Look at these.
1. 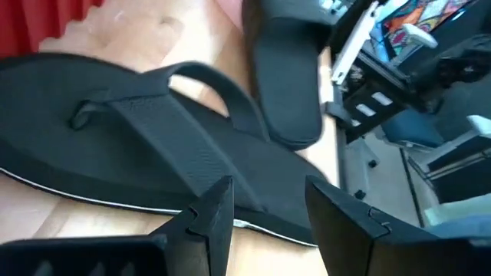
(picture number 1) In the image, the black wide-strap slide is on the left.
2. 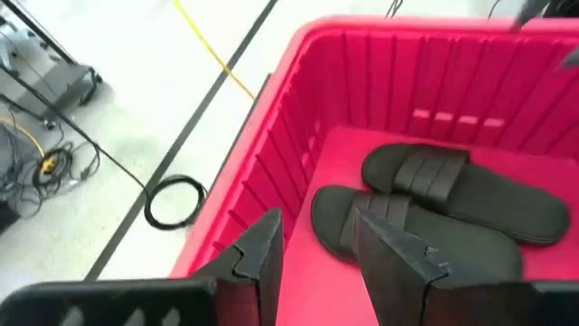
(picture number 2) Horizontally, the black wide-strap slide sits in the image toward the right.
